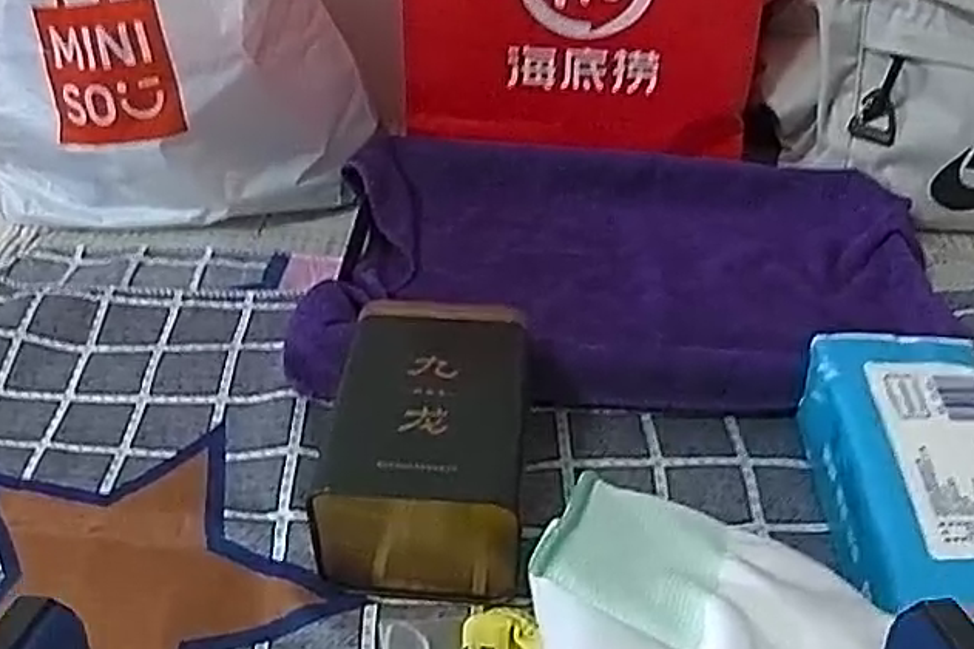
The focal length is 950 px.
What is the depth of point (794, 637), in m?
0.284
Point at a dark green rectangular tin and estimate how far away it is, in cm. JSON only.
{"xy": [422, 453], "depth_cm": 36.0}
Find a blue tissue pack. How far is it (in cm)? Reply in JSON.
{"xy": [939, 484], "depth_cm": 35.8}
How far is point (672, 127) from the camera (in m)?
0.614
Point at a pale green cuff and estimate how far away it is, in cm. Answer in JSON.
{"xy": [629, 555], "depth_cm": 31.1}
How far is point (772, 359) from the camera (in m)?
0.455
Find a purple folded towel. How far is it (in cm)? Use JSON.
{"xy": [645, 268], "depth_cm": 56.6}
